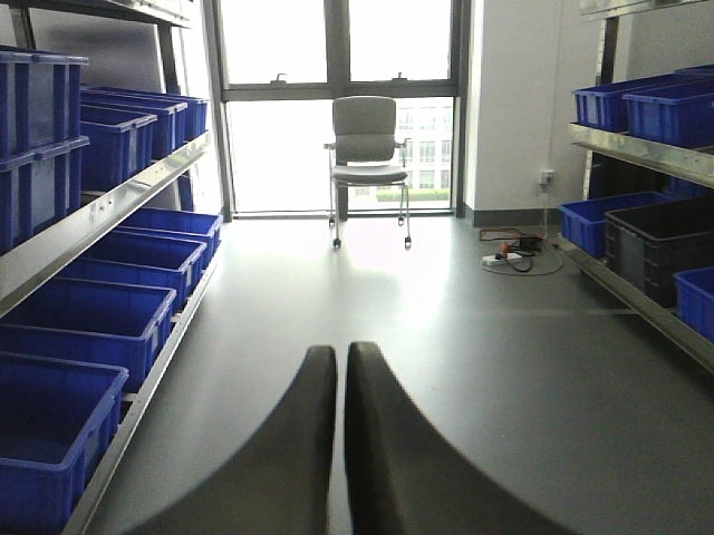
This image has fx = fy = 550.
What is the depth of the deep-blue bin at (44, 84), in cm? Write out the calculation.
Physical span ≈ 15.2 cm
Edges: (44, 52), (44, 144)
Apparent span = 144 - 52 = 92 px
Depth = focal length · physical span / apparent span = 550 · 15.2 / 92 = 90.9 cm
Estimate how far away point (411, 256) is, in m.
3.10
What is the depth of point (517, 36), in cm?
330.4
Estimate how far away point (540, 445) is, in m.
1.55
